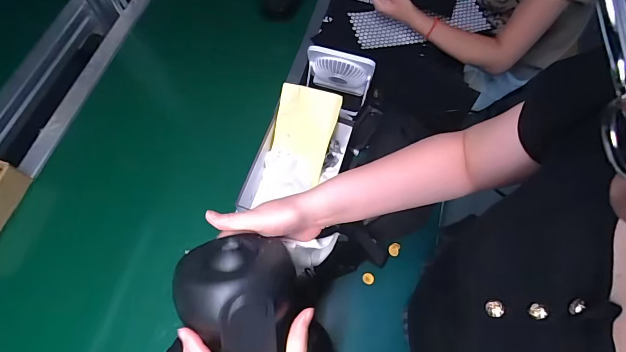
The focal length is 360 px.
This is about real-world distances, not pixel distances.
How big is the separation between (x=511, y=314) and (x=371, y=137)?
0.55m

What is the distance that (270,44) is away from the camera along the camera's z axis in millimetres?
1128

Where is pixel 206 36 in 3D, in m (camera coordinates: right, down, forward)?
(-0.314, -0.412, 1.070)

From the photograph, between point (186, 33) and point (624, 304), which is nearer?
point (624, 304)

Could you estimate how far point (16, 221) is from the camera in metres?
0.71

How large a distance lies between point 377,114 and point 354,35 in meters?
0.22

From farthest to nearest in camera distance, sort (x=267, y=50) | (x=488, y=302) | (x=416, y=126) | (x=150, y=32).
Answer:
1. (x=267, y=50)
2. (x=150, y=32)
3. (x=416, y=126)
4. (x=488, y=302)

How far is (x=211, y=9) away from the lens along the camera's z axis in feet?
3.35

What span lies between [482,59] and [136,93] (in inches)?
36.05

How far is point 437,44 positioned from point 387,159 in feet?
1.60

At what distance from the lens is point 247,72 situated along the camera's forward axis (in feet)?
3.76

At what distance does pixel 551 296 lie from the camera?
0.23 metres

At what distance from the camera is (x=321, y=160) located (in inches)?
27.38

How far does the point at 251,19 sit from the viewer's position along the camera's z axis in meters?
1.09

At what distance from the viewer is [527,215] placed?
0.869 ft

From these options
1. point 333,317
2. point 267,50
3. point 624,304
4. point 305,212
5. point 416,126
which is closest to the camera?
point 624,304

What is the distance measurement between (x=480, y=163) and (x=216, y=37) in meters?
0.92

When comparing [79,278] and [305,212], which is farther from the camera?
[79,278]

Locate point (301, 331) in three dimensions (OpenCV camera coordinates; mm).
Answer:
(-11, 143, 334)

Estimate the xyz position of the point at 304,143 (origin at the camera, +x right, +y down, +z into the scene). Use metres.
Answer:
(-0.015, -0.061, 0.683)

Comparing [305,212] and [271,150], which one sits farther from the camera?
[271,150]

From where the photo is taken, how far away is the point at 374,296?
2.121 feet

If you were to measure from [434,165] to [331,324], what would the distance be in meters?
0.37
